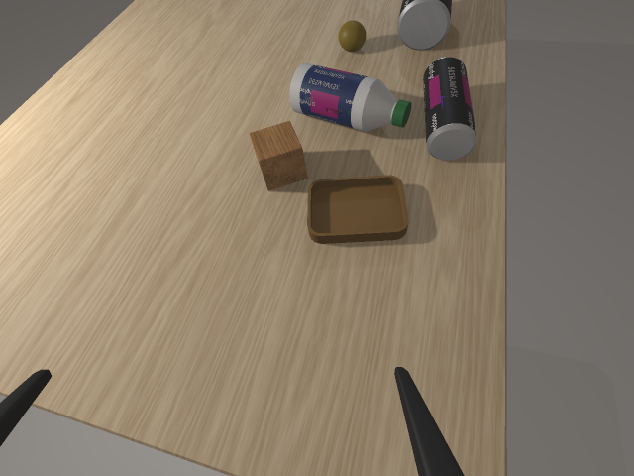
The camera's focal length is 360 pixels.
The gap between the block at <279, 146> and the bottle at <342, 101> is 5 centimeters.
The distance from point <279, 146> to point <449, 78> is 22 centimeters.
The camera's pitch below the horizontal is 56 degrees.
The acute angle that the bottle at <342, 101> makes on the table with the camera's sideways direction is 29 degrees.
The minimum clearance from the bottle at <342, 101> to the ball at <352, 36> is 10 centimeters.
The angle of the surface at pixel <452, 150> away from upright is 0 degrees.
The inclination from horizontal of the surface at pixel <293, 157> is 90 degrees.
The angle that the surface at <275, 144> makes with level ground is 0 degrees.
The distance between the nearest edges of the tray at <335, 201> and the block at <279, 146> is 2 centimeters.
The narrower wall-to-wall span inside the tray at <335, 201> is 7 centimeters.
